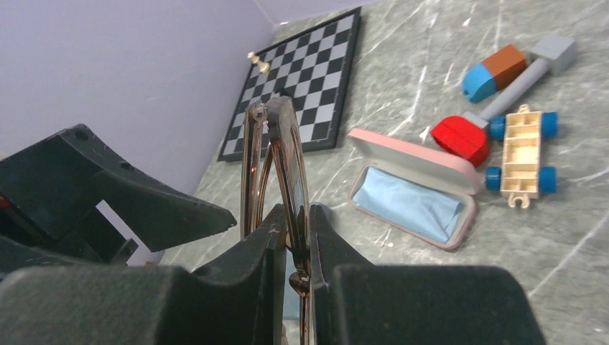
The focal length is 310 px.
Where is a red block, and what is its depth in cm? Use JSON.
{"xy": [459, 136], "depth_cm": 37.2}
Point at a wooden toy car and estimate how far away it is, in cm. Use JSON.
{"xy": [523, 180], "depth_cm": 32.4}
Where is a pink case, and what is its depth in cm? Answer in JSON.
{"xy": [440, 172], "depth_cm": 34.5}
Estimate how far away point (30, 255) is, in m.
0.142
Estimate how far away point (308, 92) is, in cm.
60.5
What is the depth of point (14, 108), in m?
0.533
